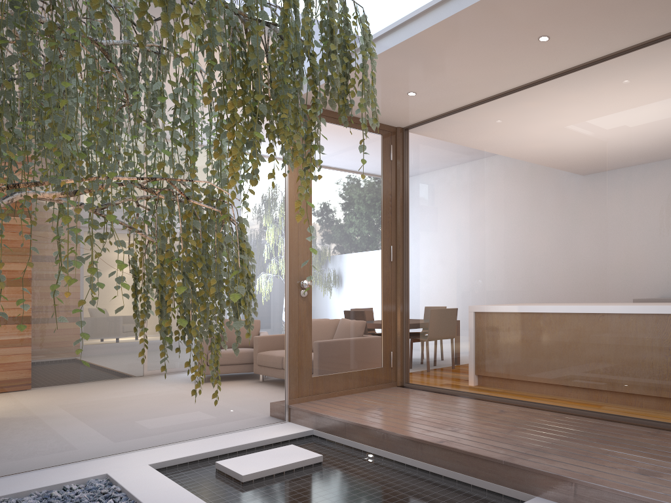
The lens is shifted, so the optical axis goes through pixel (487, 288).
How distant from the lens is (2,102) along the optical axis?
197 cm

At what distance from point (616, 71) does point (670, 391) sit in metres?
2.14

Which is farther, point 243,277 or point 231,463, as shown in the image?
point 231,463

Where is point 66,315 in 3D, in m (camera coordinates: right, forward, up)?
(-2.61, 3.40, -0.16)

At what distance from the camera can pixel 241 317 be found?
13.7ft

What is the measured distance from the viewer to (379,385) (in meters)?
5.06

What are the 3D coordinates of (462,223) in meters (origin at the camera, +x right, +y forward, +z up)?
(-0.25, 4.70, 0.56)

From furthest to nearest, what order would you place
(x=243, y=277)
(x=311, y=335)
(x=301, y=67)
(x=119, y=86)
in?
1. (x=311, y=335)
2. (x=243, y=277)
3. (x=301, y=67)
4. (x=119, y=86)

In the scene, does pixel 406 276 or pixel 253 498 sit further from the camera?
pixel 406 276

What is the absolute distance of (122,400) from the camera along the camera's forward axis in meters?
3.61

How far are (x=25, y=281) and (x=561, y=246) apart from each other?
335 centimetres

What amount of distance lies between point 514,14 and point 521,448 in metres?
2.46

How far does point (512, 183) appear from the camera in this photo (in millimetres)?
4321

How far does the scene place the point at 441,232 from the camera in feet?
16.0

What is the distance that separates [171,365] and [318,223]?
5.07 ft

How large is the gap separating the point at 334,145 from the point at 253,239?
1105 mm

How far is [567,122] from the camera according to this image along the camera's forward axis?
13.0ft

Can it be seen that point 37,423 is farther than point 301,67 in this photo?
Yes

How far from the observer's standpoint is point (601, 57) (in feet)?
12.3

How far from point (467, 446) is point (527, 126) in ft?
7.96

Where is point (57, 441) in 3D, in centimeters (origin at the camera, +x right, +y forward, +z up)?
(-262, 336, -93)

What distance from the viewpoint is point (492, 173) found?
4.47m

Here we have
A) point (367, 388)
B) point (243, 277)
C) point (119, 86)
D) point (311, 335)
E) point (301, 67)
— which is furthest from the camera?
point (367, 388)
